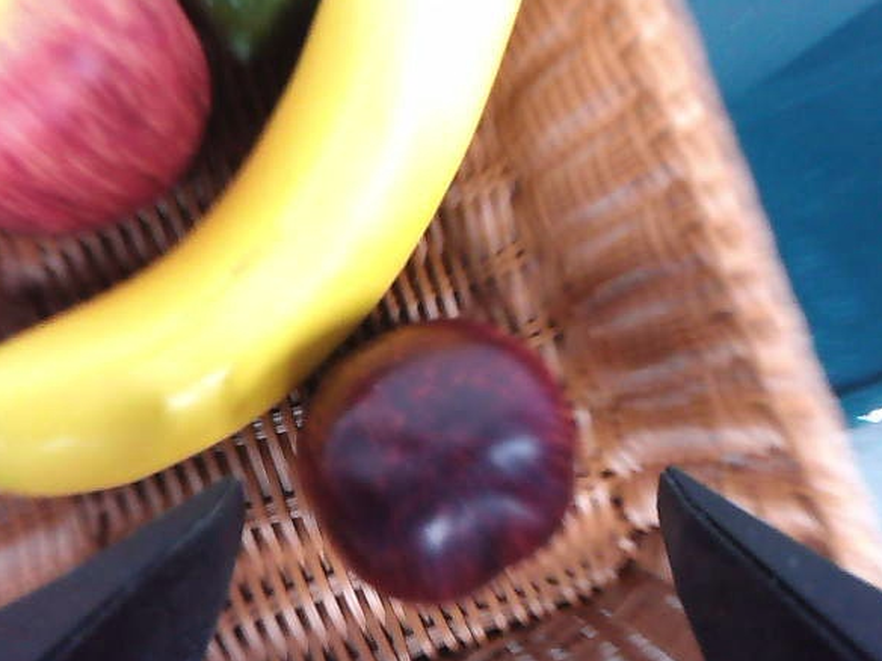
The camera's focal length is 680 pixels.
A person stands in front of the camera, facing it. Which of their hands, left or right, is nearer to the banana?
Right
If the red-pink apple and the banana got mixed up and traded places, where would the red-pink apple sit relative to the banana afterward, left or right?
Right
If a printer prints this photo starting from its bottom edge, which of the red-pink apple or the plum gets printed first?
The plum
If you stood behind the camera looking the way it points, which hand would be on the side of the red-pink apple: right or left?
Left
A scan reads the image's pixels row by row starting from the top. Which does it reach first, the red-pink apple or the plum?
The red-pink apple
